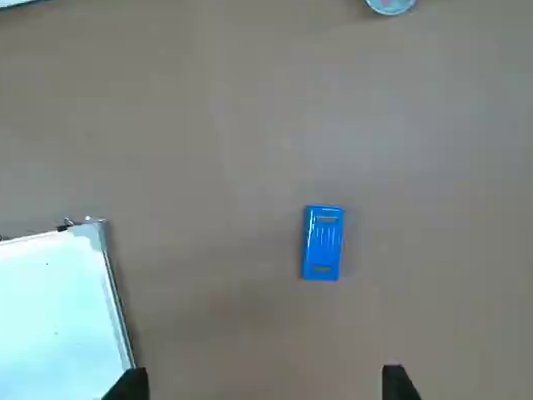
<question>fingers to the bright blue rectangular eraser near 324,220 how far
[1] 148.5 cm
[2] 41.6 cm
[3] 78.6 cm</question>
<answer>2</answer>
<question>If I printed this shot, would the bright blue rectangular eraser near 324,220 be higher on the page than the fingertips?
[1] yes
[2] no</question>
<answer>1</answer>
